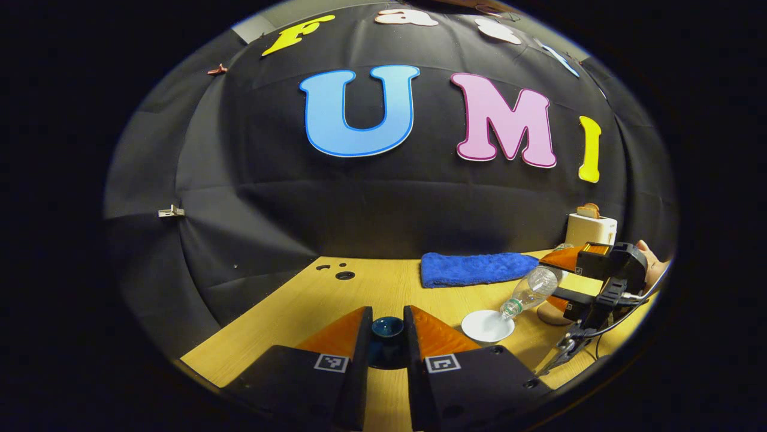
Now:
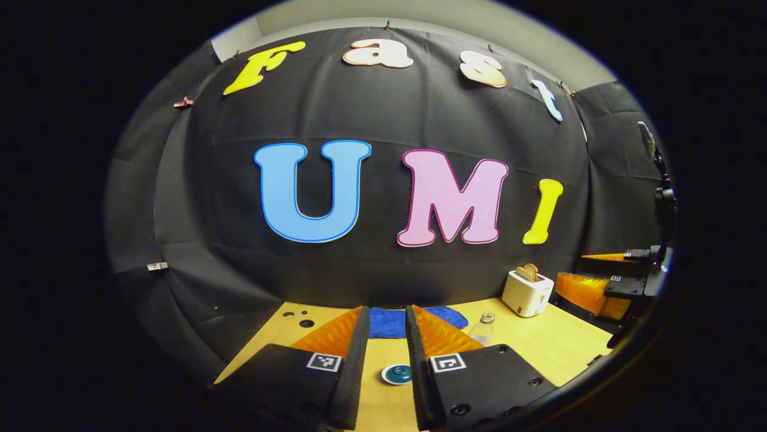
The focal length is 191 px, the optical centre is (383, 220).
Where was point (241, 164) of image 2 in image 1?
[285, 95]
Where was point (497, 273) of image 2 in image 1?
[557, 214]
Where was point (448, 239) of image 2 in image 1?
[509, 156]
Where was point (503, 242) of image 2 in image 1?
[560, 175]
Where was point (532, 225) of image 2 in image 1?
[583, 159]
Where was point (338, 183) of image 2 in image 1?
[389, 97]
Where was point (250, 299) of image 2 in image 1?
[277, 254]
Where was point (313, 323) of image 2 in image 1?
[353, 274]
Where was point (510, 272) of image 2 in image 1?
[571, 214]
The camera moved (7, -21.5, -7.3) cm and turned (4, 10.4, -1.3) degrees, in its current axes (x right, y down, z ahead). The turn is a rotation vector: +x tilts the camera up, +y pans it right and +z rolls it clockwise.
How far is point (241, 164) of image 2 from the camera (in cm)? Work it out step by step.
In image 1: (285, 95)
Lens distortion: too large to triangulate
Depth ≈ 43.8 cm
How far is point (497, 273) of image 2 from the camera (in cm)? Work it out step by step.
In image 1: (557, 214)
Lens distortion: too large to triangulate
Depth ≈ 61.5 cm
